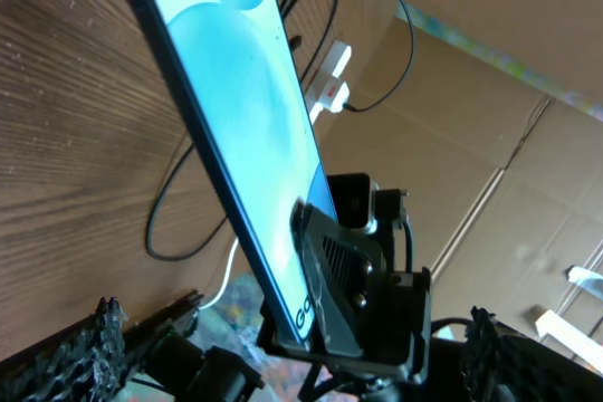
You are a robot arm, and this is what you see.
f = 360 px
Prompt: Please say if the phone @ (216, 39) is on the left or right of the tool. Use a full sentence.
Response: From the hand's current position, the phone @ (216, 39) is to the left.

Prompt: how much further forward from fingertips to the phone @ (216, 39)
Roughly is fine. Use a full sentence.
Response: Projected onto the approach axis, the distance from the fingertips to the phone @ (216, 39) comes to 2 in.

